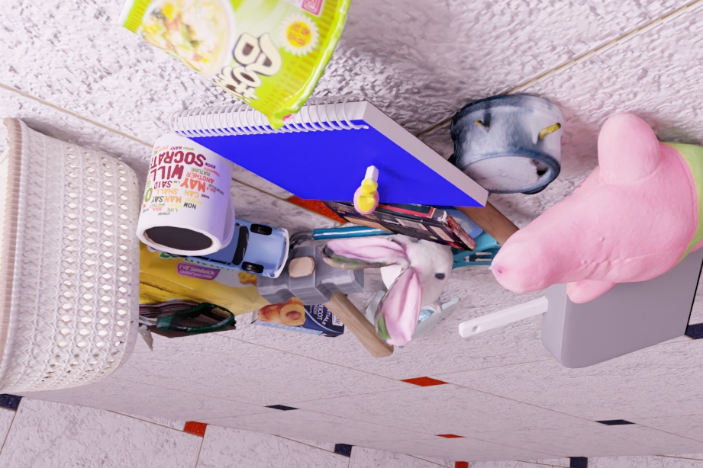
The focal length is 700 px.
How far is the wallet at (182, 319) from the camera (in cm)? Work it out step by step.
Endpoints: (139, 322), (234, 316)
True size ≈ 12.4 cm
Size in the image = √((234 - 139)² + (322 - 316)²) = 95 px
Depth = focal length · true size / size in the image = 700 · 12.4 / 95 = 91.4 cm
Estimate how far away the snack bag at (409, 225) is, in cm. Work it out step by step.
Endpoints: (323, 202), (474, 239)
True size ≈ 14.9 cm
Size in the image = √((474 - 323)² + (239 - 202)²) = 155 px
Depth = focal length · true size / size in the image = 700 · 14.9 / 155 = 67.3 cm
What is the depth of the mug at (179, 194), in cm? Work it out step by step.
Endpoints: (186, 137), (186, 255)
True size ≈ 11.0 cm
Size in the image = 255 - 137 = 118 px
Depth = focal length · true size / size in the image = 700 · 11.0 / 118 = 65.3 cm
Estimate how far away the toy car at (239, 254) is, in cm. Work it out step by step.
Endpoints: (183, 257), (280, 274)
True size ≈ 10.8 cm
Size in the image = √((280 - 183)² + (274 - 257)²) = 98 px
Depth = focal length · true size / size in the image = 700 · 10.8 / 98 = 77.1 cm
